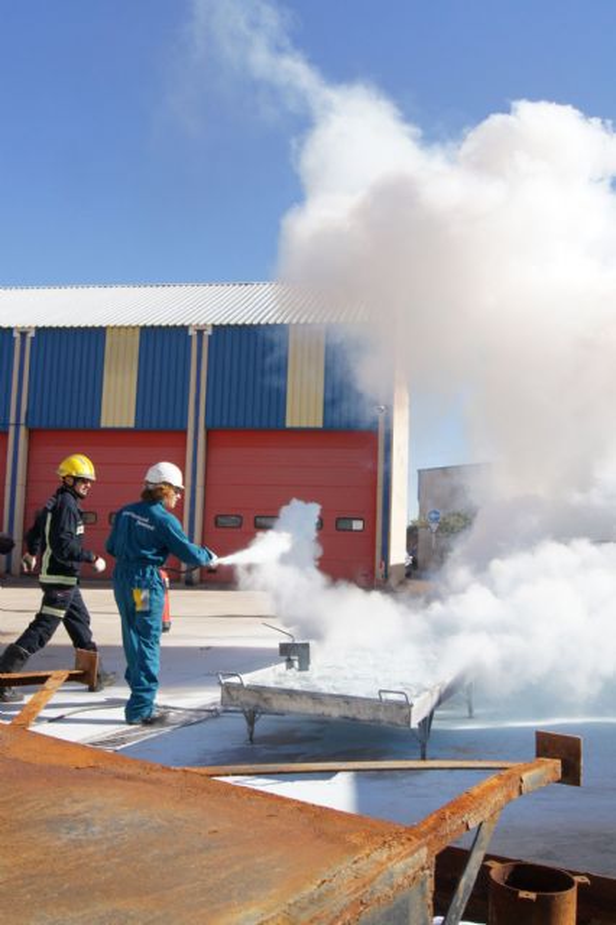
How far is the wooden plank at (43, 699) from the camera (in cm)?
290.6
